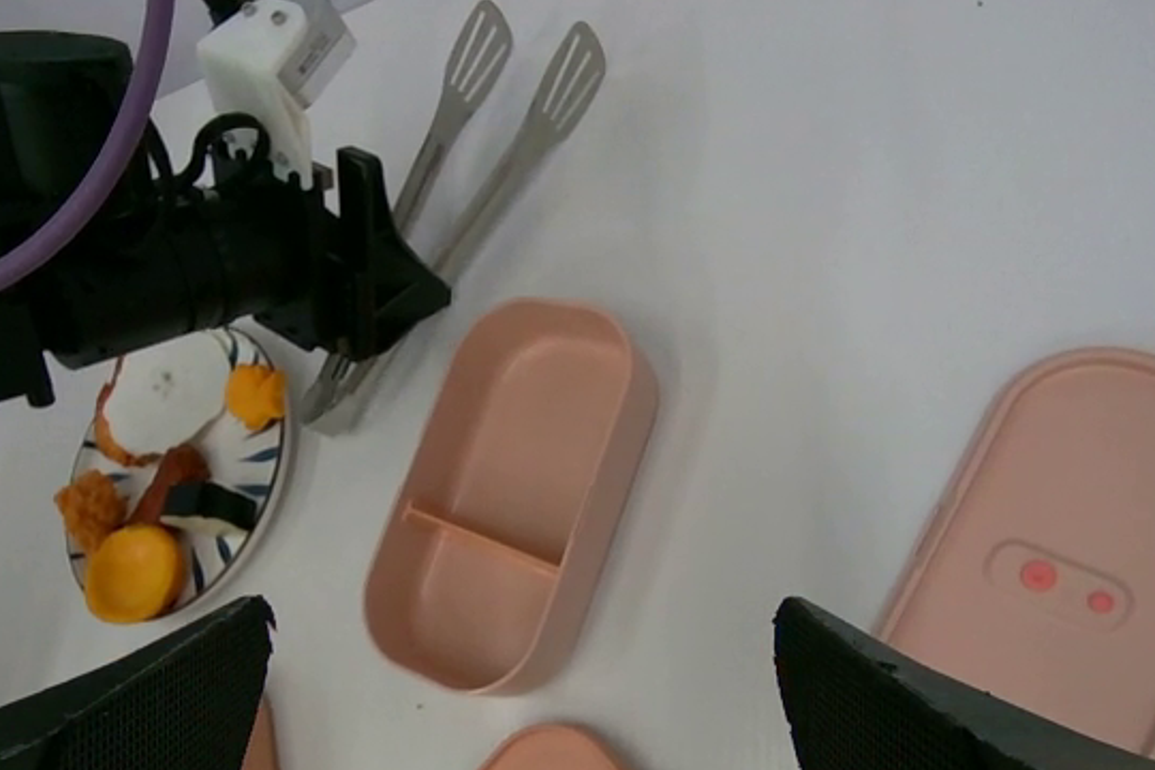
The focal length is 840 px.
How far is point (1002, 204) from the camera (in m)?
0.355
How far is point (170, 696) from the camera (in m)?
0.107
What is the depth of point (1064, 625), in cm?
30.1
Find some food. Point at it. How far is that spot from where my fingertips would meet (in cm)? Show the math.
Where the fingertips would meet: pixel (515, 606), depth ~ 14.9 cm
Food: pixel (93, 507), depth ~ 54.2 cm
Forward = object depth - fingertip depth = 54.2 - 14.9 = 39.3 cm
Right of the fingertips ~ -28.5 cm
Down from the fingertips ~ -1.0 cm
Distance = sqrt(forward**2 + right**2 + down**2) = sqrt(39.3**2 + (-28.5)**2 + (-1.0)**2) = 48.6 cm
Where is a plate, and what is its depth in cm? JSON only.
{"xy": [244, 458], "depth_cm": 52.6}
